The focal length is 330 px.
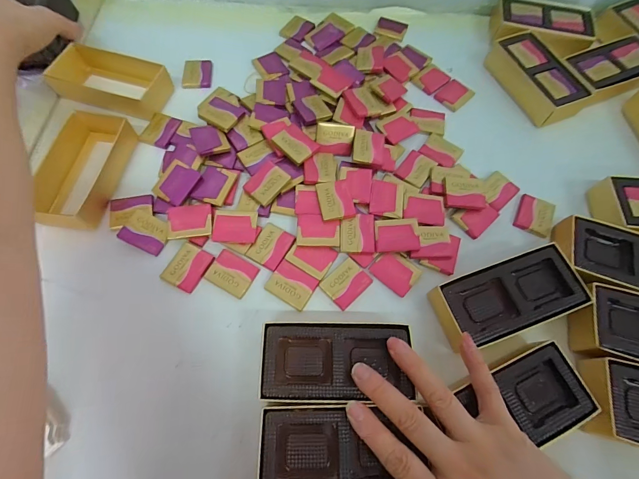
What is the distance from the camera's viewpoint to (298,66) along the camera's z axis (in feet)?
1.277

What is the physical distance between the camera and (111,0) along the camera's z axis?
1.429 ft

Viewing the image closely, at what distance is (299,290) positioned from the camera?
29.1 cm

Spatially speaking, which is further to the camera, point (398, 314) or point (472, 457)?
point (398, 314)

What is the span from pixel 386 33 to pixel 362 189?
0.799 feet

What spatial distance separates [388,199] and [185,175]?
0.198 meters

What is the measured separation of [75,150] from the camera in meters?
0.339

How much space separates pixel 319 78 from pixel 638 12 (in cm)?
40.4

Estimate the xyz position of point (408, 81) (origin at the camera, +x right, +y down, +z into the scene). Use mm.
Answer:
(106, -190, 399)

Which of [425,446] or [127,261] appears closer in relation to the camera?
[425,446]

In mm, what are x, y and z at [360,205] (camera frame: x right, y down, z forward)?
(40, -33, 324)

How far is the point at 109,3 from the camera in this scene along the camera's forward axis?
43.3cm

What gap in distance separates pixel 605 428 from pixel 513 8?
46.1 cm

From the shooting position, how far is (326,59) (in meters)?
0.403

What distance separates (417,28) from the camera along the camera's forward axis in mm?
437

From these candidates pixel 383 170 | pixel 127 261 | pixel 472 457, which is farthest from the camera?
pixel 383 170

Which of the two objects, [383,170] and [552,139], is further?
[552,139]

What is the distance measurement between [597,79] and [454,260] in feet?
0.896

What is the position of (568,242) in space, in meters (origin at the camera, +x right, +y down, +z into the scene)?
(0.222, 0.002, 0.296)

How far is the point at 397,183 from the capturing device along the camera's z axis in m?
0.338

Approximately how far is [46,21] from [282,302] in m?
0.365

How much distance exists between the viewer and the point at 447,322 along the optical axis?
0.271 metres

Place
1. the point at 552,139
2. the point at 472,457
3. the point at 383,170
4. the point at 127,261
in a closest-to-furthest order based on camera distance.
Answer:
the point at 472,457, the point at 127,261, the point at 383,170, the point at 552,139
